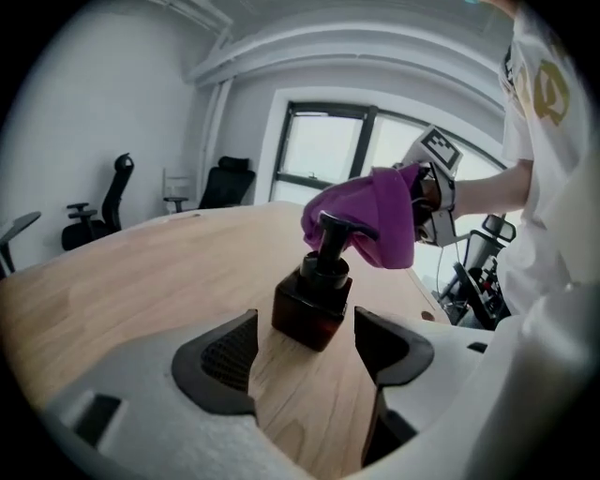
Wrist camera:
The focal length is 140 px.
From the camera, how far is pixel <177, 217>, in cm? It's roughly 35.4 centimetres from the lens.
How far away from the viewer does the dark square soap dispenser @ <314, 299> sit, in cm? About 12.1 centimetres.
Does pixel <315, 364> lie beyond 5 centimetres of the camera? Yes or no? Yes.
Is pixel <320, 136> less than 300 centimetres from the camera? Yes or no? Yes.
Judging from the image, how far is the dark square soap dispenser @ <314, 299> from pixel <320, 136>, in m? The distance is about 1.716 metres.
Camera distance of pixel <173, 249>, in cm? It's roughly 22.5 centimetres from the lens.
